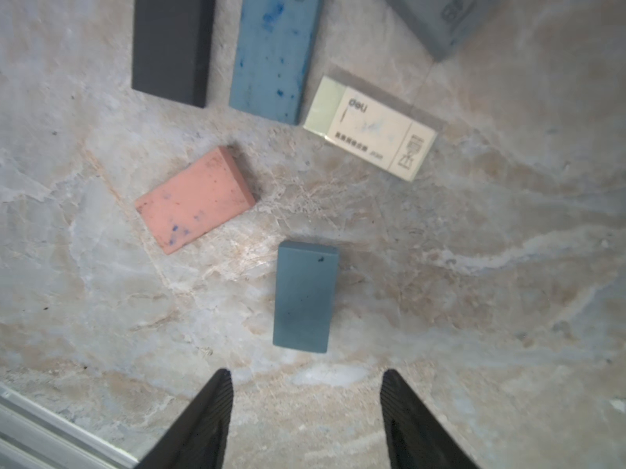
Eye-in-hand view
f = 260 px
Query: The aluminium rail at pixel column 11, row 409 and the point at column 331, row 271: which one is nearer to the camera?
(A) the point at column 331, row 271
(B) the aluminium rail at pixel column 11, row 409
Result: (A)
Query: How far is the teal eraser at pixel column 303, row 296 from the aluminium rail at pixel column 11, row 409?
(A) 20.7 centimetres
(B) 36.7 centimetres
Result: (A)
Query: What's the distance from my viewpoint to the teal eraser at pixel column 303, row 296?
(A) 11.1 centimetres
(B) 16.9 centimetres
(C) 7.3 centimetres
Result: (A)
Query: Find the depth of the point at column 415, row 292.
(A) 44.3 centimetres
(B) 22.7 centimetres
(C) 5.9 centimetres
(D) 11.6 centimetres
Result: (D)
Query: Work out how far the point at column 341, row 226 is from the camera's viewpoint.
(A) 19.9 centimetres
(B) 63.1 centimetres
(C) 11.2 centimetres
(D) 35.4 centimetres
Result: (C)
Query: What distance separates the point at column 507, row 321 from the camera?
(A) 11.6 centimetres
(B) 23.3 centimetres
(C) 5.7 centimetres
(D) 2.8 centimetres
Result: (A)
